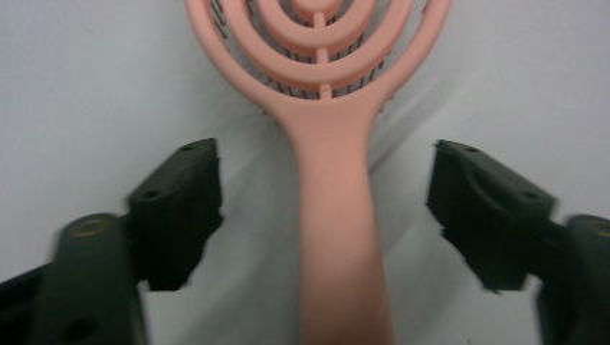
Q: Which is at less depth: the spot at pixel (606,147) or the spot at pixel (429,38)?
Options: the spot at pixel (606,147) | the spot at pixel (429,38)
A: the spot at pixel (429,38)
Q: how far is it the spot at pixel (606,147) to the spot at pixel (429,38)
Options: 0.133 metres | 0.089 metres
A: 0.089 metres
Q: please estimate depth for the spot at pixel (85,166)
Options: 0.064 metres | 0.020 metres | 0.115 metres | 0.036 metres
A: 0.115 metres
